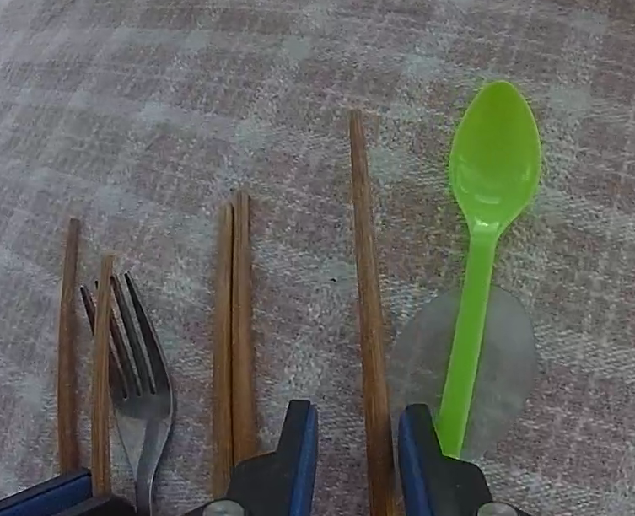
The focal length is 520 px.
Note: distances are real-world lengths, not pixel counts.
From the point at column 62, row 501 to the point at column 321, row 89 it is 0.157 meters.
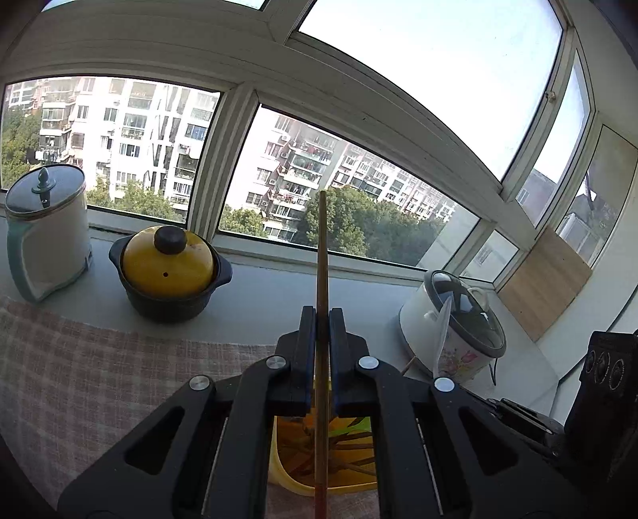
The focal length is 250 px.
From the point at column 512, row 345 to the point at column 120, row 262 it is 1.326 meters.
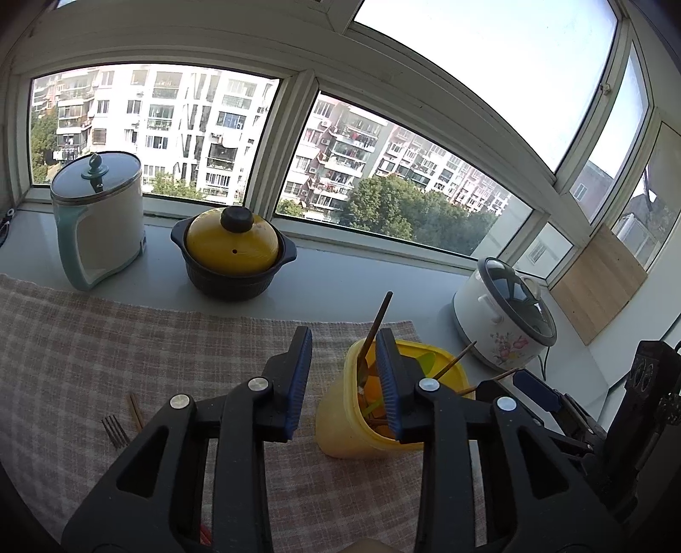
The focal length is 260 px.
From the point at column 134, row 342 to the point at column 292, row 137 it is 0.413 meters.
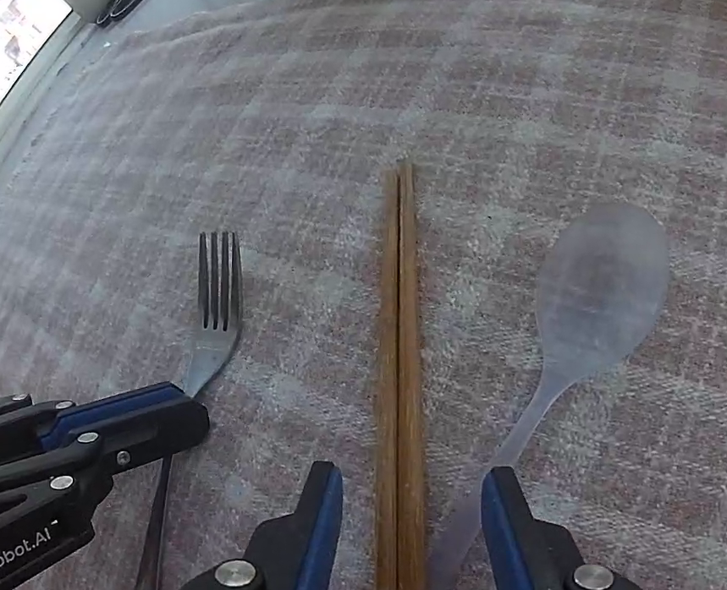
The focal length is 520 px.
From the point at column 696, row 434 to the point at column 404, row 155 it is 0.141 meters.
